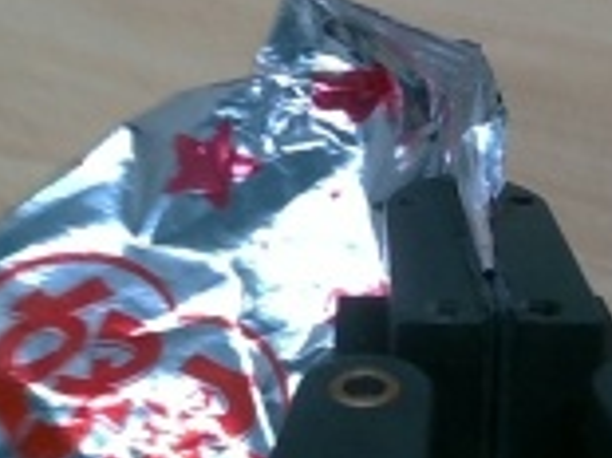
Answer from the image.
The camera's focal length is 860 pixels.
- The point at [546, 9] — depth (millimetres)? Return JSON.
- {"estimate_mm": 164}
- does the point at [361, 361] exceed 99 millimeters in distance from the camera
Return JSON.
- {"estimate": false}
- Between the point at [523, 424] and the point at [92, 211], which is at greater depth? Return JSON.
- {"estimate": "point at [92, 211]"}
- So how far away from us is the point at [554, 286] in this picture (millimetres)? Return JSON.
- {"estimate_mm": 81}
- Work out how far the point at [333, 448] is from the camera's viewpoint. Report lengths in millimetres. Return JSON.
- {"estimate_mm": 64}
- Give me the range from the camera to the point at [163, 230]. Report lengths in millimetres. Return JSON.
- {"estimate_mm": 140}
